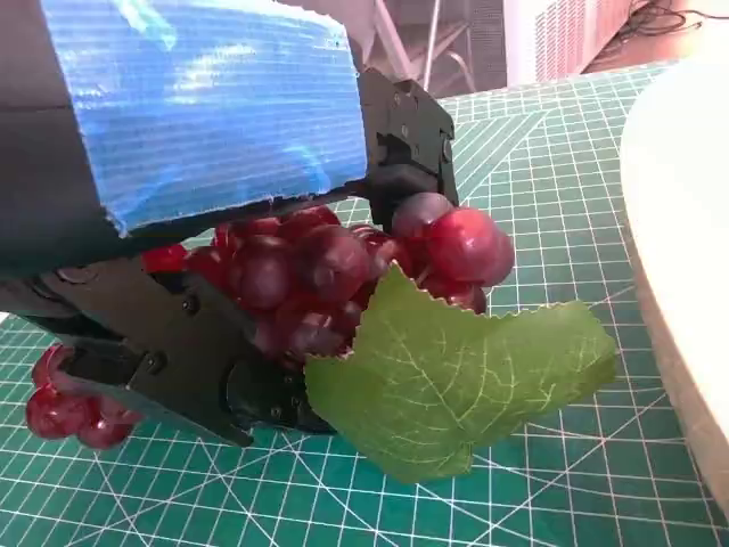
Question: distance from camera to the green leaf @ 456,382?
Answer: 3.3 in

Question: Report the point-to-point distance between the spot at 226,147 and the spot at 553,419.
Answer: 4.4 in

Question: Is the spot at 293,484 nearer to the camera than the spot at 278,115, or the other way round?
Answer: the spot at 278,115

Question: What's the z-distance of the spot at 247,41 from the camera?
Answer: 2.5 in

